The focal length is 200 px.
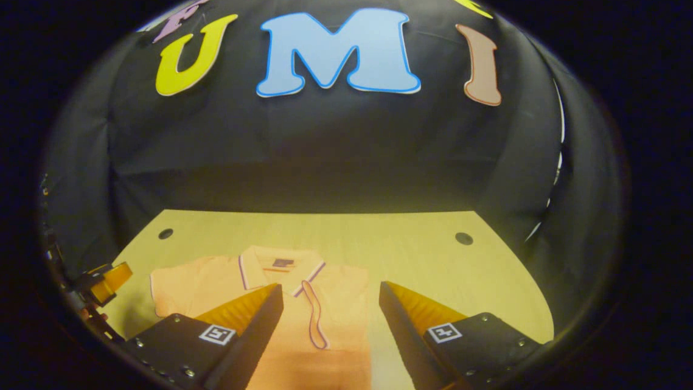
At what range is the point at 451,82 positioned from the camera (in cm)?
33.2

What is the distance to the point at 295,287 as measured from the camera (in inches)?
11.47

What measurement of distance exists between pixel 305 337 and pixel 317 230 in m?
0.288

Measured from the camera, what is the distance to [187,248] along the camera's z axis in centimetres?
33.7

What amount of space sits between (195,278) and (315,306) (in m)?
0.249

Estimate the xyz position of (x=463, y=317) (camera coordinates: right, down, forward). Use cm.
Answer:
(6.9, 7.6, 7.3)

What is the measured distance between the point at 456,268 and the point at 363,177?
0.323 m

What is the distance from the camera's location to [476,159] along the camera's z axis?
0.452m

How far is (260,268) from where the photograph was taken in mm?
317

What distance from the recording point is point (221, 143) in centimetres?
39.3

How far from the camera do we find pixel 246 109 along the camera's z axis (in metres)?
0.361

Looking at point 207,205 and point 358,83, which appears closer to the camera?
point 358,83

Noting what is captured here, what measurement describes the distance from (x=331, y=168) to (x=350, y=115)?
0.146 metres

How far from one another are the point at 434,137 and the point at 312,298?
0.462m

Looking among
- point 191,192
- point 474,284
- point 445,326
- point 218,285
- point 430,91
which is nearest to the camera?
point 445,326

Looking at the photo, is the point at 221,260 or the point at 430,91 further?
the point at 430,91

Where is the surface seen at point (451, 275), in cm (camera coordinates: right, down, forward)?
(22.0, 18.0, 32.3)

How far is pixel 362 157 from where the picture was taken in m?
0.441

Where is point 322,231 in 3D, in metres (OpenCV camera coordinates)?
(-0.056, 0.099, 0.453)

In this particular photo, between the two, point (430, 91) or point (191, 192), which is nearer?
point (430, 91)

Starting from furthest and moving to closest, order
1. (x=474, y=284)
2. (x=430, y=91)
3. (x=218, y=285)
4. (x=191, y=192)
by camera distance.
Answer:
(x=191, y=192) > (x=430, y=91) > (x=474, y=284) > (x=218, y=285)

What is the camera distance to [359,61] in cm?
31.6

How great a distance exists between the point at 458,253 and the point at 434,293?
148 millimetres
